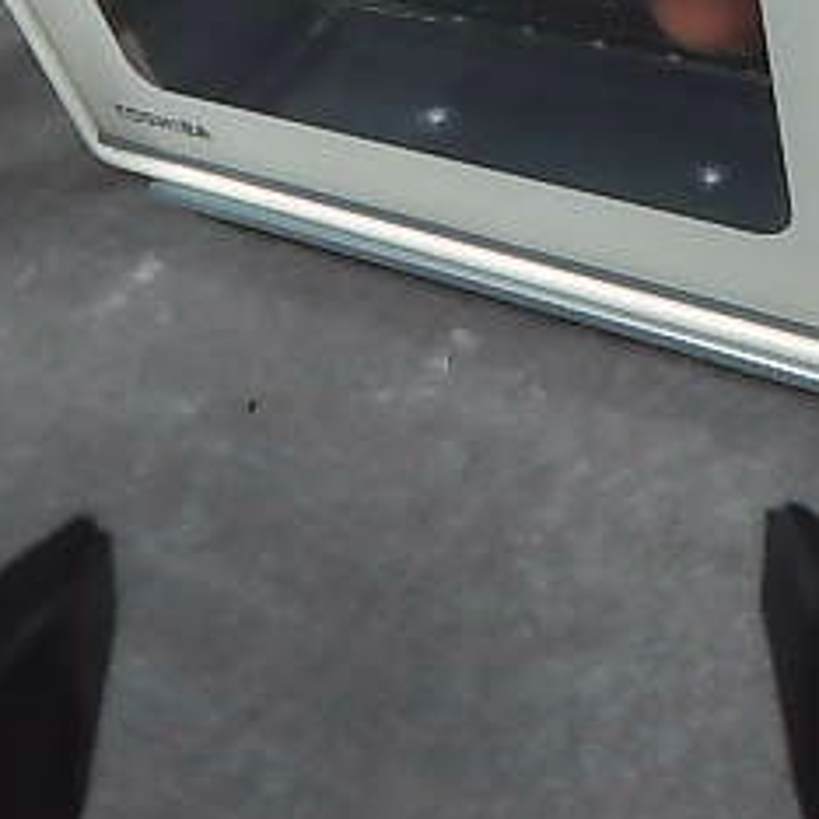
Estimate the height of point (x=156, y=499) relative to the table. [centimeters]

0.0

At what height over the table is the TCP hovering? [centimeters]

25.6

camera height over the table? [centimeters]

35.9

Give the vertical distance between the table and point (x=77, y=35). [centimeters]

8.5

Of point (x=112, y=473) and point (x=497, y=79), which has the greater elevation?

point (x=497, y=79)

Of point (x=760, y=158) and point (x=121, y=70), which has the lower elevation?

point (x=121, y=70)

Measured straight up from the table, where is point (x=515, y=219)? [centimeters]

4.9

